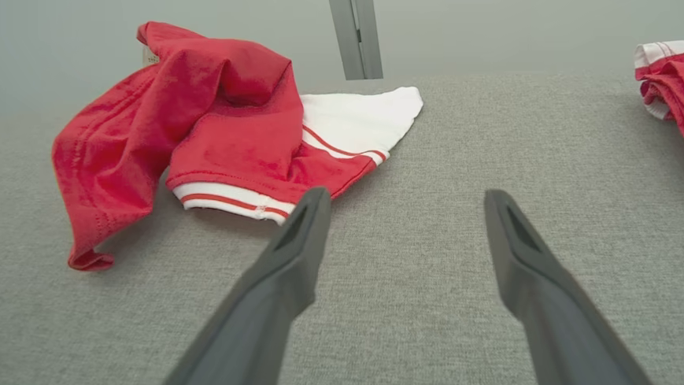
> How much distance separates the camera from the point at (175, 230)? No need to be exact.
Approx. 27 centimetres.
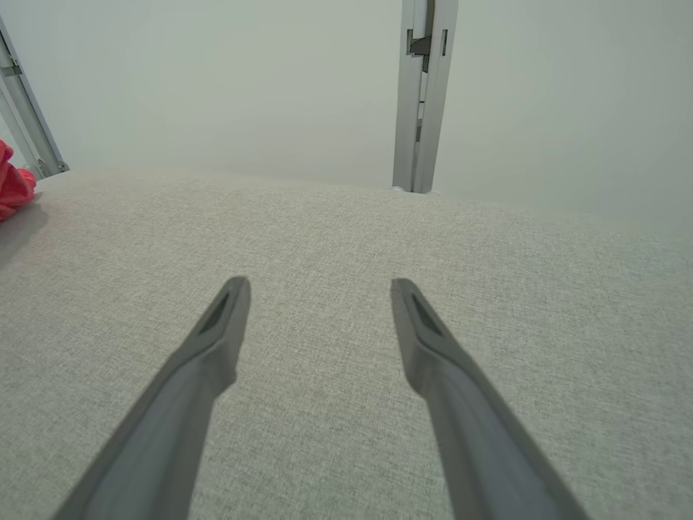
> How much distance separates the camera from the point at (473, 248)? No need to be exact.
Approx. 29 centimetres.
